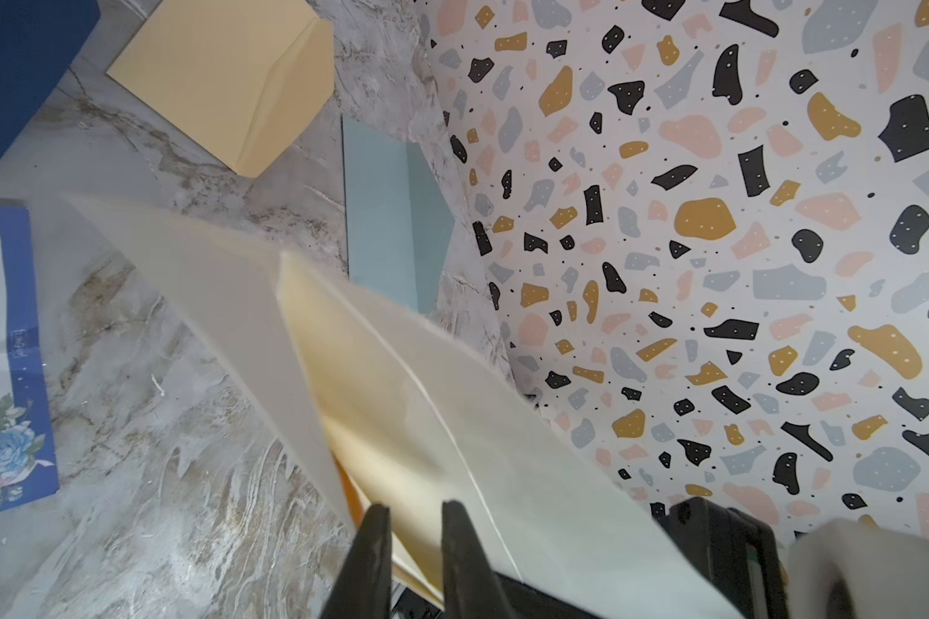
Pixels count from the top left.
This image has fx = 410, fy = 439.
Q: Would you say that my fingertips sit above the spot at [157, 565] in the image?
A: Yes.
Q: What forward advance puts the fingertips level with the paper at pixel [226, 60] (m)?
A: Close to 0.361 m.
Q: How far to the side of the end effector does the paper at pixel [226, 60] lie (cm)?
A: Approximately 17.4 cm to the left.
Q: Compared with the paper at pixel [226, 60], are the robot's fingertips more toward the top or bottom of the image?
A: The robot's fingertips are nearer the bottom of the image than the paper at pixel [226, 60].
